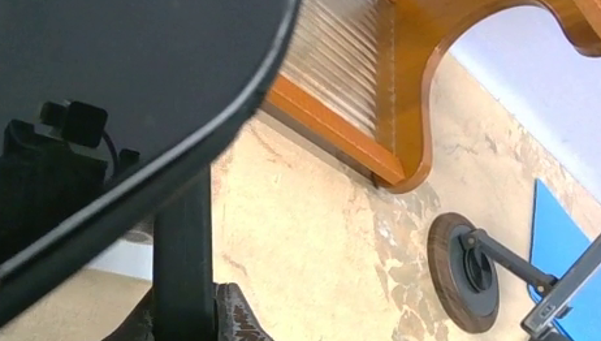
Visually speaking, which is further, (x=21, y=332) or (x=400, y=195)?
(x=400, y=195)

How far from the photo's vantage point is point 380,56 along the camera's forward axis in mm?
452

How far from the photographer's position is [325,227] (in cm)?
34.3

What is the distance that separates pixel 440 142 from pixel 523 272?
0.132m

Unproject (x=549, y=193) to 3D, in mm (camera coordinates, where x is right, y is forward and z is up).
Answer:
(267, 644, -26)

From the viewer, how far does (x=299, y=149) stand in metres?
0.349

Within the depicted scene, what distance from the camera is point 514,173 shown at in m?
0.599

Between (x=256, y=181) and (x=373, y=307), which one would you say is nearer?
(x=256, y=181)

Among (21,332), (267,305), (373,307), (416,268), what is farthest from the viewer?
(416,268)

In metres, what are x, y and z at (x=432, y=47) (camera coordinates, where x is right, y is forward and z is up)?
(0.091, 0.416, 0.086)

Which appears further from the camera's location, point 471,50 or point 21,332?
point 471,50

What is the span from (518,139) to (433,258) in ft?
0.903

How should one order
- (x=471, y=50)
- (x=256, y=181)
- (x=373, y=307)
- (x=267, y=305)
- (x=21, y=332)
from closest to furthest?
(x=21, y=332), (x=267, y=305), (x=256, y=181), (x=373, y=307), (x=471, y=50)

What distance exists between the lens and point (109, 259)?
223 millimetres

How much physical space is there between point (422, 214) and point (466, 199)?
0.082m

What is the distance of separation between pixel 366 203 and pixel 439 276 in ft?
0.270

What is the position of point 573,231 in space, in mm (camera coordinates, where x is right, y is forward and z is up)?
(295, 650, -68)

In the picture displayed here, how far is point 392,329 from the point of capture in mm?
359

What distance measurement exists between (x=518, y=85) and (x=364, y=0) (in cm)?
27.2

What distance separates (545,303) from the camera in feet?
1.225

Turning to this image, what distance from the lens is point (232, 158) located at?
0.995 feet

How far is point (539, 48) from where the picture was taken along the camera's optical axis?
61.0 cm

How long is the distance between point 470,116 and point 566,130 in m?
0.223
